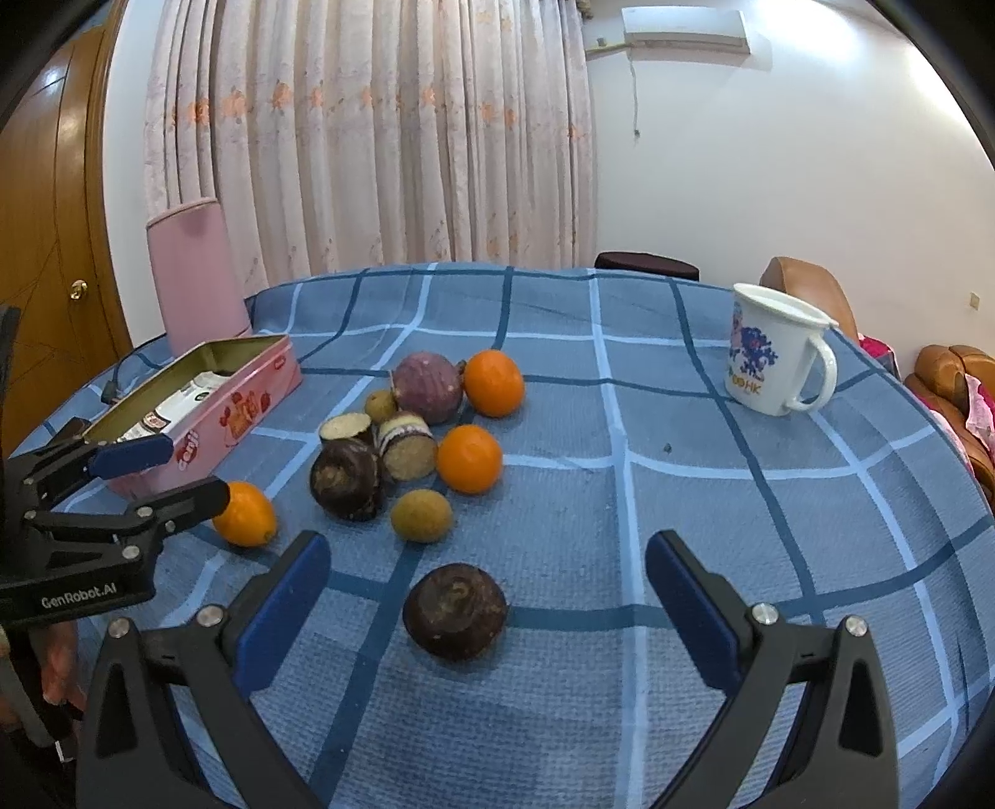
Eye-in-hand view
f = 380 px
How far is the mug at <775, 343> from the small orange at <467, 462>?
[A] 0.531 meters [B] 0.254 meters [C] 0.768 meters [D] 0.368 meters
[B]
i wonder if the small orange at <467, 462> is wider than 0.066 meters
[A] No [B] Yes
[A]
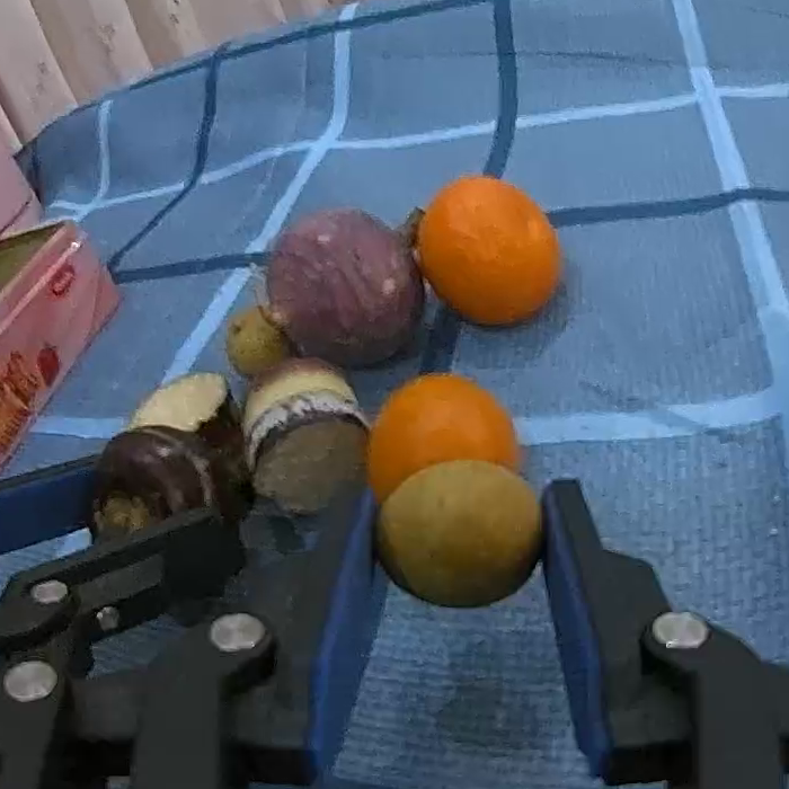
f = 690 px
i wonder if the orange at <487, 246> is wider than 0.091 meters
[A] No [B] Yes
[A]
